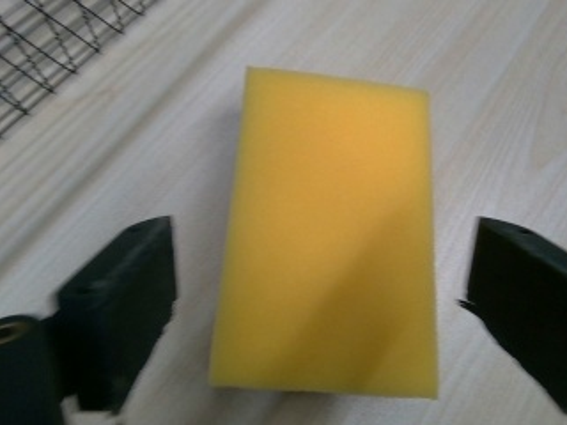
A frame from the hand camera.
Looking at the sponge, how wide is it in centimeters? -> 6.5 cm
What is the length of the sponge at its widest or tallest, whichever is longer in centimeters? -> 10.3 cm
